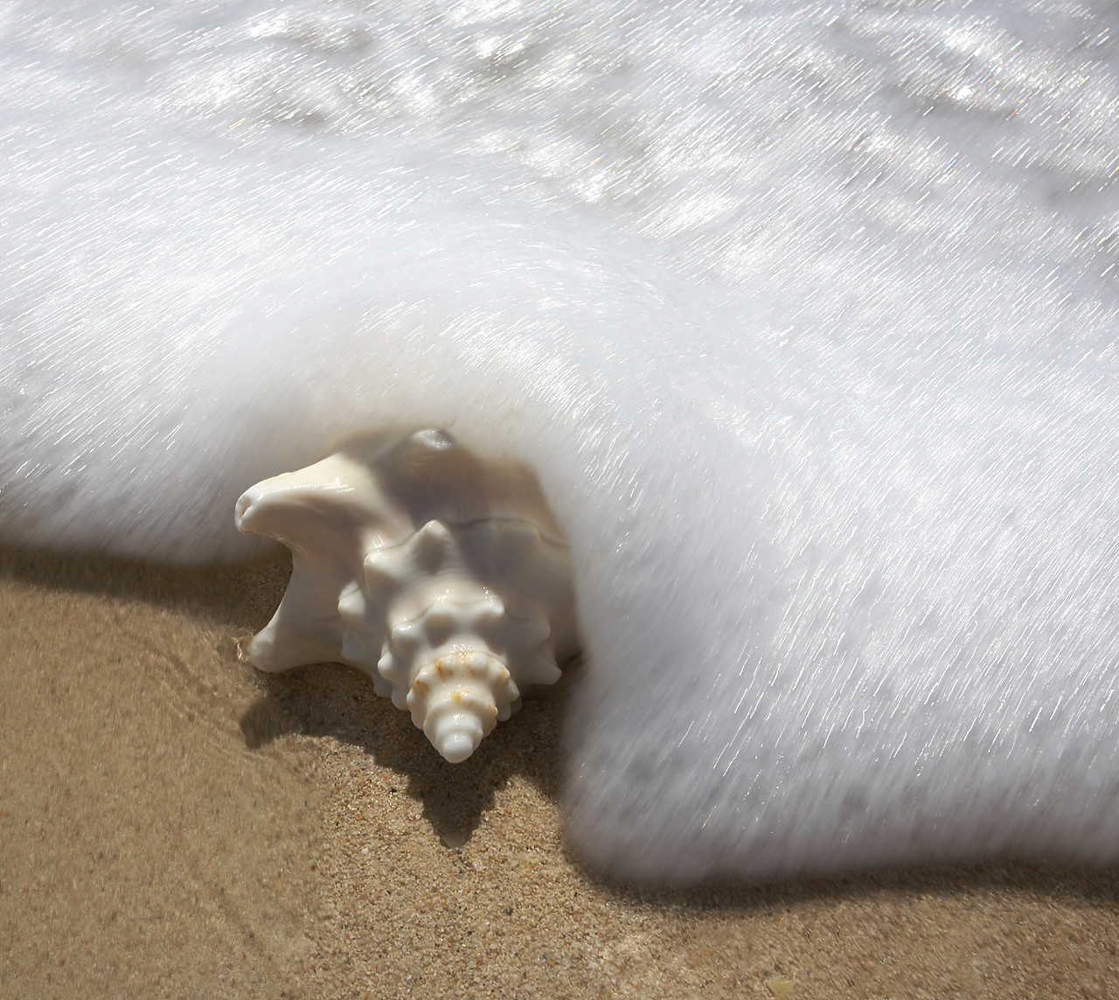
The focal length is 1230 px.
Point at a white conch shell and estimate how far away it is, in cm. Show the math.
Location: (418, 579)
Edges: (267, 481), (559, 672)
Apparent size = sqrt((559 - 267)^2 + (672 - 481)^2) = 349 px
Real size: about 13.0 cm
Depth = focal length * real size / apparent size = 1230 * 13.0 / 349 = 45.8 cm
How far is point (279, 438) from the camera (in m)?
0.505
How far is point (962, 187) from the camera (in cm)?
59.1
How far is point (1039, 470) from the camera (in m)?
0.505
